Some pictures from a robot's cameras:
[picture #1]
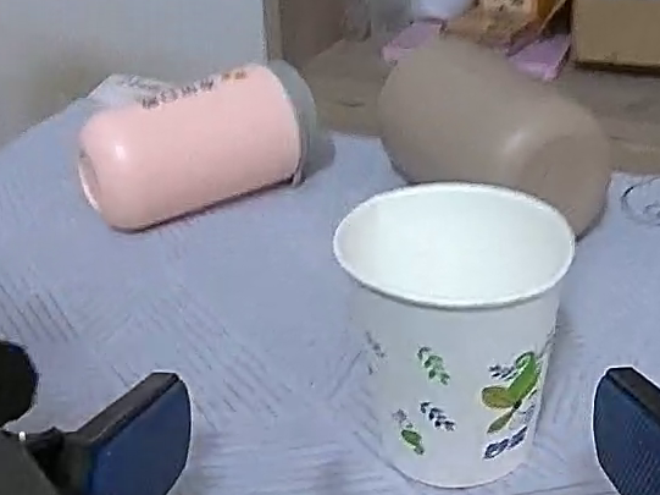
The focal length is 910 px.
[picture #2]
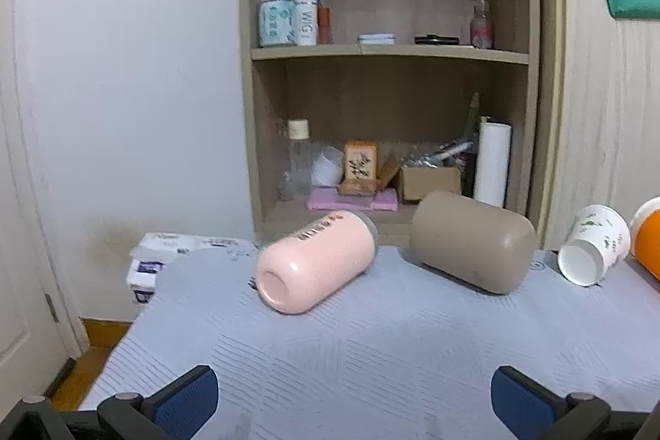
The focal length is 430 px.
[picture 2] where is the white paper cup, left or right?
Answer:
right
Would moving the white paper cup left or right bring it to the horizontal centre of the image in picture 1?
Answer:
left
